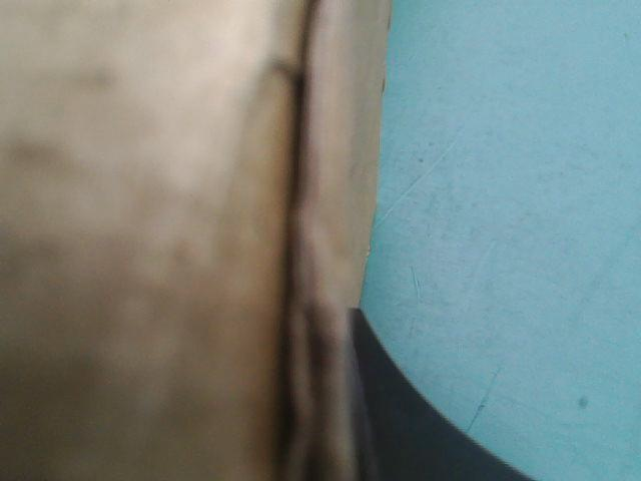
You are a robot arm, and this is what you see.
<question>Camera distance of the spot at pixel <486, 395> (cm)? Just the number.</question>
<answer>19.4</answer>
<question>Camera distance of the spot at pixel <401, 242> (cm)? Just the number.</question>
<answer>21.8</answer>
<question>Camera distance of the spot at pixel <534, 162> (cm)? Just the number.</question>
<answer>22.3</answer>
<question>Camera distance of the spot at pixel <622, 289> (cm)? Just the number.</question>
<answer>20.0</answer>
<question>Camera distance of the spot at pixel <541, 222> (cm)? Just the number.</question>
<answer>21.3</answer>
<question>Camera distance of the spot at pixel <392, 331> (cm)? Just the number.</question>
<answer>20.6</answer>
